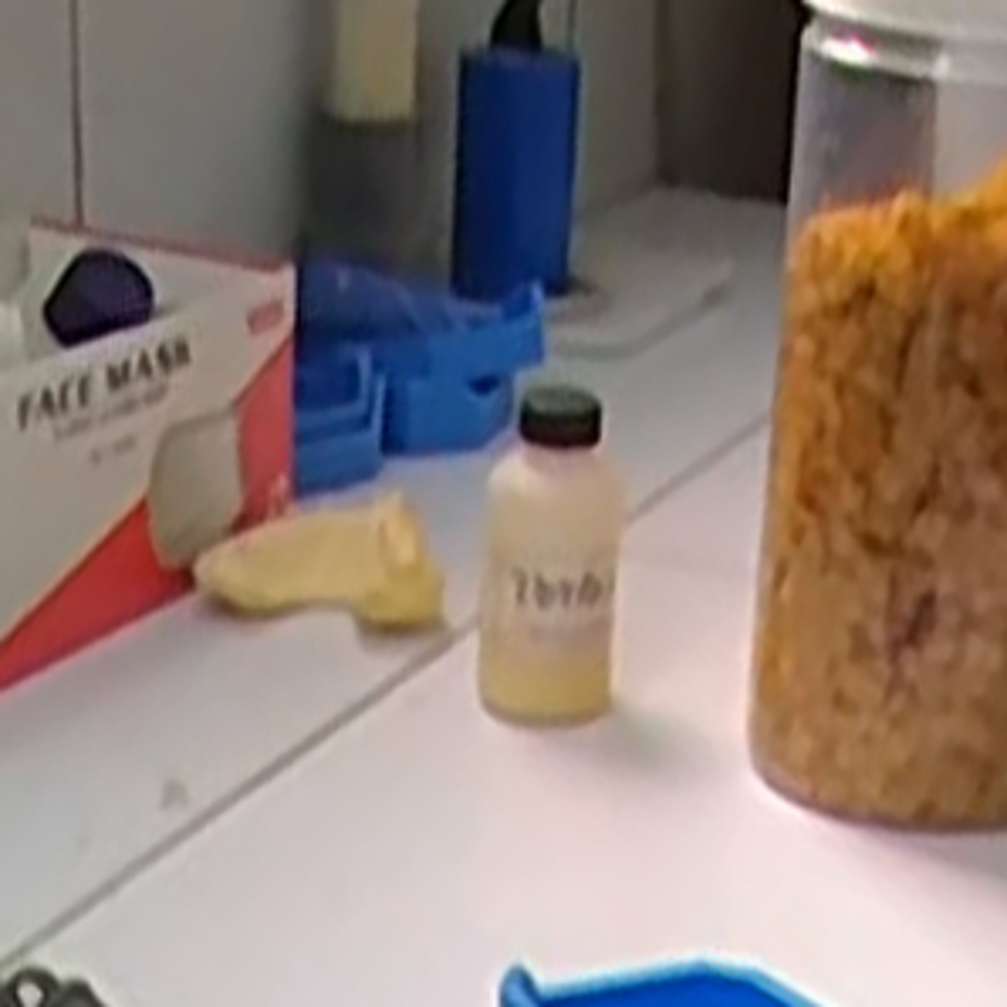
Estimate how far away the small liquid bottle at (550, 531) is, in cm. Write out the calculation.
Endpoints: (560, 378), (539, 728)
Real size ~ 9.2 cm
Apparent size = sqrt((560 - 539)**2 + (728 - 378)**2) = 351 px
Focal length ~ 2540 px
Depth = focal length * real size / apparent size = 2540 * 9.2 / 351 = 66.6 cm
